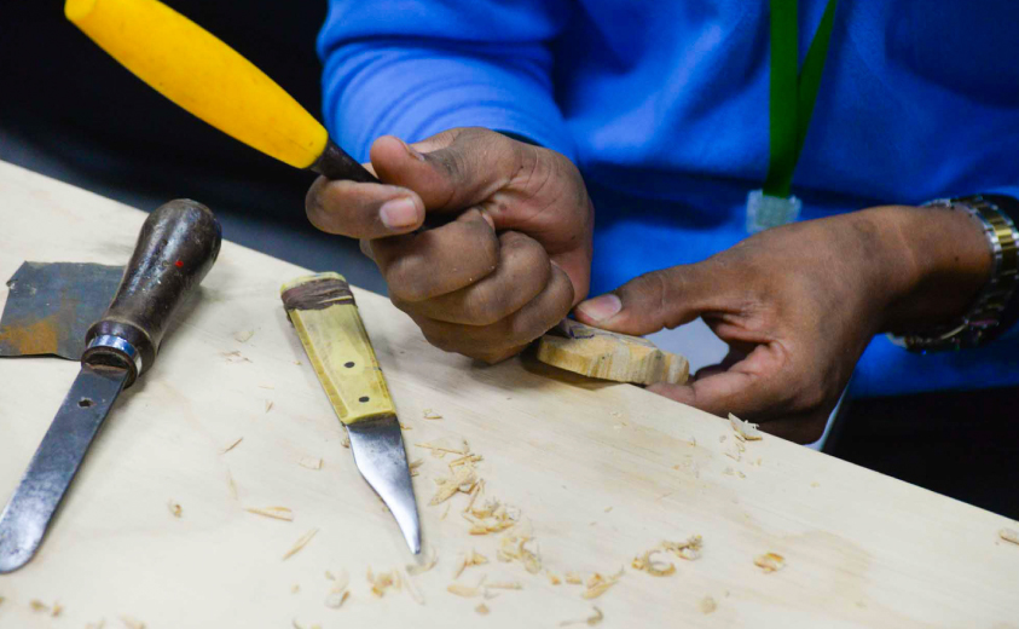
- Determine whether the wooden knife handle located at x=154, y=286 is narrower than 20 mm. (yes/no)
- No
- To grasp the carving knife located at x=354, y=390, what opening width is needed?
- Approx. 28 mm
- how far is the wood block located at x=611, y=356 from the carving knife located at x=354, y=390 in real life
- Approx. 128 mm
- For this image, determine the depth of the carving knife located at x=354, y=390.
- Approx. 515 mm
